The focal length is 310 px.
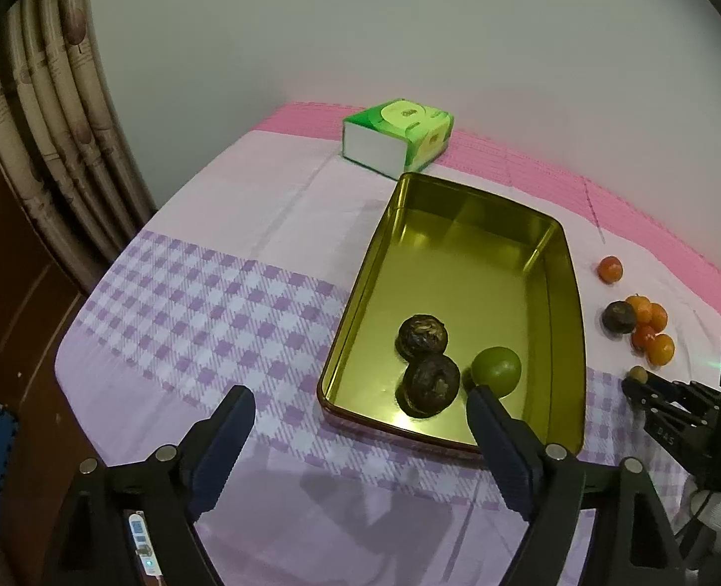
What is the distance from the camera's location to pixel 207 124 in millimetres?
613

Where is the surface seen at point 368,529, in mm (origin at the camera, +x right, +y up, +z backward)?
(5, -151, -155)

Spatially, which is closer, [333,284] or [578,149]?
[333,284]

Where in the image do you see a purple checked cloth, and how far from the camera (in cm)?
(204,296), 25.0 cm

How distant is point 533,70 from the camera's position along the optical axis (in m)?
0.334

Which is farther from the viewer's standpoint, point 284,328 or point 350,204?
point 350,204

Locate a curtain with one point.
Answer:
(54, 117)

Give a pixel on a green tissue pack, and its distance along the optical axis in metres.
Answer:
(398, 134), 0.314 metres

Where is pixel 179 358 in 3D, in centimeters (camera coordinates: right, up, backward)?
(-14.7, -5.2, -21.5)

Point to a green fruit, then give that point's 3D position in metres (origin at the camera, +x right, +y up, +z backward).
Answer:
(496,370), at (0.093, -0.052, -0.192)

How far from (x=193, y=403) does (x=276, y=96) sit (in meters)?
0.585

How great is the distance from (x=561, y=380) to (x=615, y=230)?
0.330m

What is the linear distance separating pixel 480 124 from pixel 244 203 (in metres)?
0.408

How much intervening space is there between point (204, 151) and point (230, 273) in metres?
0.628

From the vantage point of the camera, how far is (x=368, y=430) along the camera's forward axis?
192mm

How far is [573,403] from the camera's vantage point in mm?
171

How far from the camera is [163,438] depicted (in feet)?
0.579

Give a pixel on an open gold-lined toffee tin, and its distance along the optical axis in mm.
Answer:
[358,287], 209 mm

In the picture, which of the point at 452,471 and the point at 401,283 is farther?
the point at 401,283

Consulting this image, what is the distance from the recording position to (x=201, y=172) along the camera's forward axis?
36.6 centimetres

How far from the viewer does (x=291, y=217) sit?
0.310m

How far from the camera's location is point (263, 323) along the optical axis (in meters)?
0.237
